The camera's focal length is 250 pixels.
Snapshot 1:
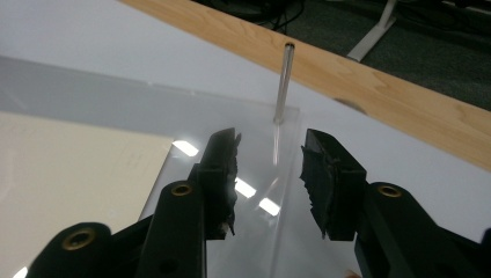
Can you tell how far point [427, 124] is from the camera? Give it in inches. It's about 8.7 in away.
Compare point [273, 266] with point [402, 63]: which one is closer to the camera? Going with point [273, 266].
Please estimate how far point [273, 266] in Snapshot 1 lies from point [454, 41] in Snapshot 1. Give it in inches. About 68.7 in apart.
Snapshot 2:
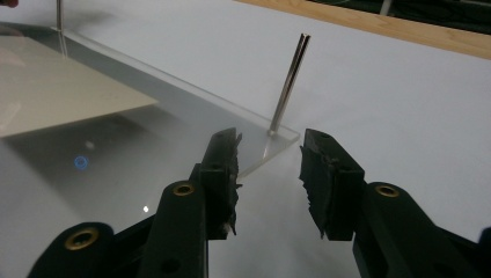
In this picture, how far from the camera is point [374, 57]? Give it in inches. 9.3 in.
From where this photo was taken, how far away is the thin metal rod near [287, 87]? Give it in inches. Its depth is about 6.0 in.
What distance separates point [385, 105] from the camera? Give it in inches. It's roughly 7.8 in from the lens.
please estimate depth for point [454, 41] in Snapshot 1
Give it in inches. Depth: 52.9 in.
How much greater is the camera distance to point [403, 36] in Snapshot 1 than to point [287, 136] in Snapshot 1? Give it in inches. About 46.5 in.
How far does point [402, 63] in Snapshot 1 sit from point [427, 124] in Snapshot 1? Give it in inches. ~49.4 in
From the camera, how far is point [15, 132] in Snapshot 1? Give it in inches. Roughly 7.9 in.
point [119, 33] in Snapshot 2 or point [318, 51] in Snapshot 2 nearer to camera That would be point [318, 51] in Snapshot 2.
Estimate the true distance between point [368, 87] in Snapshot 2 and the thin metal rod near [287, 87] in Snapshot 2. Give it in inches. My estimate is 3.9 in.
